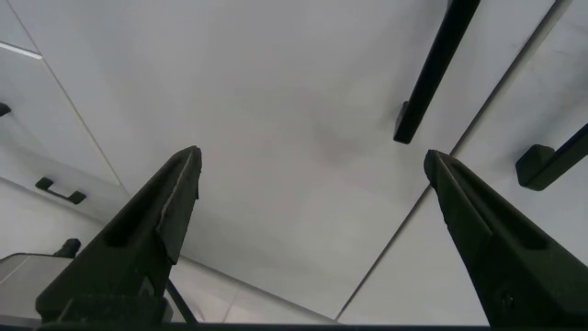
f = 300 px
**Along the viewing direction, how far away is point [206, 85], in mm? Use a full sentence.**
The estimated depth of point [206, 85] from the camera is 256 millimetres.

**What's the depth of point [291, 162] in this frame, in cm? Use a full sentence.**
The distance between the lens and point [291, 162] is 28.1 centimetres.

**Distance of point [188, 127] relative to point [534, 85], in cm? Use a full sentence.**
The distance of point [534, 85] from point [188, 127] is about 27.6 centimetres.

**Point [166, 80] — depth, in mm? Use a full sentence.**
Seen from the camera, point [166, 80] lies at a depth of 269 millimetres.

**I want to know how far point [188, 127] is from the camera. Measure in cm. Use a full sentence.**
From the viewpoint of this photo, point [188, 127] is 30.4 centimetres away.

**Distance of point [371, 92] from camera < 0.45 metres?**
Yes

